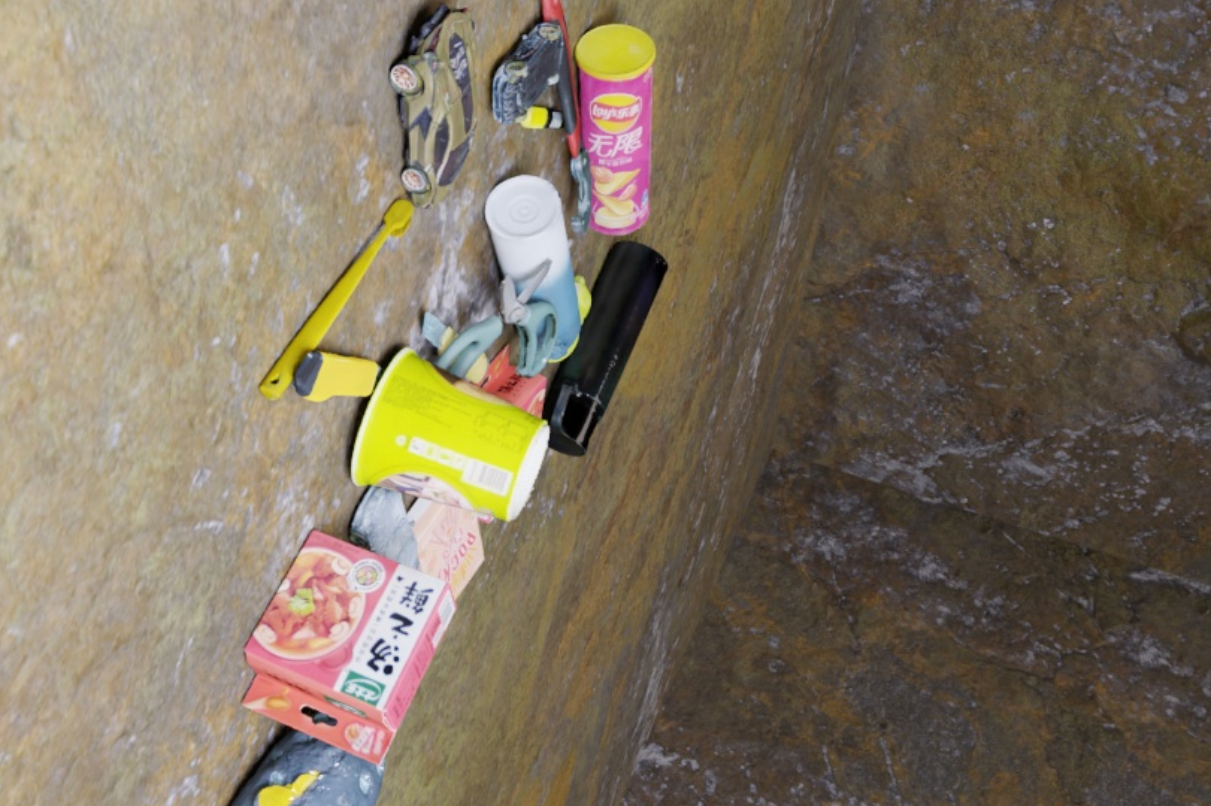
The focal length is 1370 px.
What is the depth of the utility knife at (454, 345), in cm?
114.4
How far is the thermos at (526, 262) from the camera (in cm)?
121.3
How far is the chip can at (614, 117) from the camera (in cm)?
130.1
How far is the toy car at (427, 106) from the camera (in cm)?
94.2
